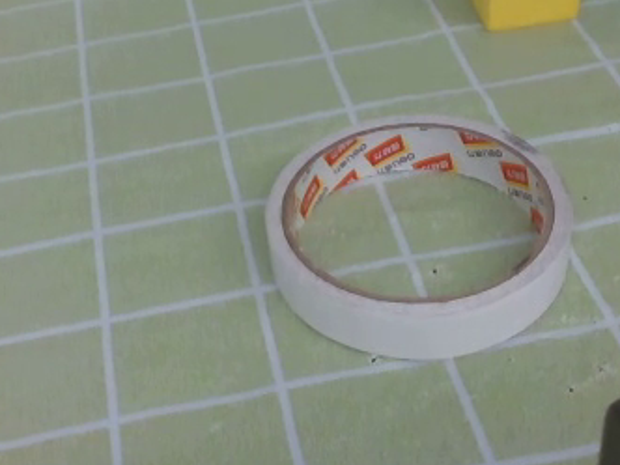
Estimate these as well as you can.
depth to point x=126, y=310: 36.5 cm
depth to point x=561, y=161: 40.1 cm
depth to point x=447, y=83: 44.3 cm
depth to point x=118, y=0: 51.4 cm
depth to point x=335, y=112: 43.5 cm
